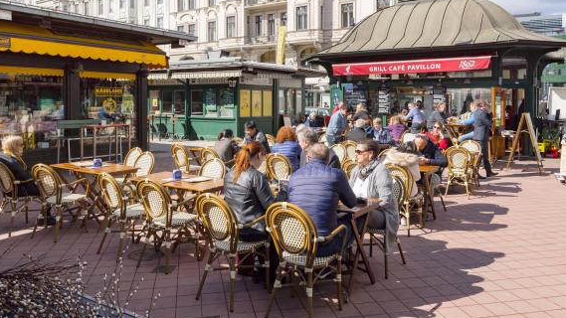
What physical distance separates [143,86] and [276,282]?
1148cm

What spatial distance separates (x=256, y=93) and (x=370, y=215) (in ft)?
54.8

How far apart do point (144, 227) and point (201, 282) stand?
1521mm

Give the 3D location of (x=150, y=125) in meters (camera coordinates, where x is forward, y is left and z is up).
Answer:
(23.93, 5.75, 1.45)

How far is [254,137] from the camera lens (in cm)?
939

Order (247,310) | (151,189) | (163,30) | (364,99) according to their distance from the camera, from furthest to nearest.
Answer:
(364,99) > (163,30) > (151,189) > (247,310)

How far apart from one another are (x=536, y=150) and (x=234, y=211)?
9.69 metres

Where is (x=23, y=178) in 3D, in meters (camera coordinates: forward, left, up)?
(7.02, 3.32, -0.25)

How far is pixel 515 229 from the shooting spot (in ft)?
23.9

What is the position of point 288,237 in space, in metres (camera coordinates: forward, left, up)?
(4.26, -0.05, -0.60)

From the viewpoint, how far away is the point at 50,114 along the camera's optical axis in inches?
485

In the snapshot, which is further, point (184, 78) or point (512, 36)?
point (184, 78)

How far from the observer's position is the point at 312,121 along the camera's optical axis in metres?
17.8

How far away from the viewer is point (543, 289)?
4.94 meters

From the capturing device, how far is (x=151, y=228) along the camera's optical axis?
5724 millimetres

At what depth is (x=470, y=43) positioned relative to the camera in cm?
1437

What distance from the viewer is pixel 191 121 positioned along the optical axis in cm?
2241

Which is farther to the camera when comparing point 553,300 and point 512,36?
point 512,36

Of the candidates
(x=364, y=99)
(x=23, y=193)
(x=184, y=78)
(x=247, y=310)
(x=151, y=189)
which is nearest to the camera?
(x=247, y=310)

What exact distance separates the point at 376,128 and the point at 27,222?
654 centimetres

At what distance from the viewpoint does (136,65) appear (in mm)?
14465

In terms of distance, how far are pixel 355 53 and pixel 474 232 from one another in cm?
990

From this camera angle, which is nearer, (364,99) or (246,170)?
(246,170)
